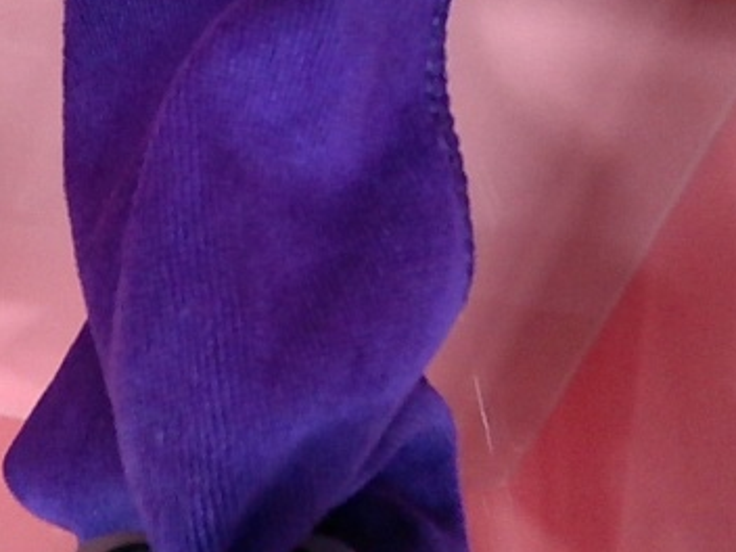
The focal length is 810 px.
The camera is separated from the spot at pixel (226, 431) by 10.7 centimetres.
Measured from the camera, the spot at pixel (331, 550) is 12.9 centimetres away.
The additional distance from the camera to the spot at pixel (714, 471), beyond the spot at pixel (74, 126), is 3.4 centimetres.
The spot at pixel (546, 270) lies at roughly 21.8 centimetres from the camera.
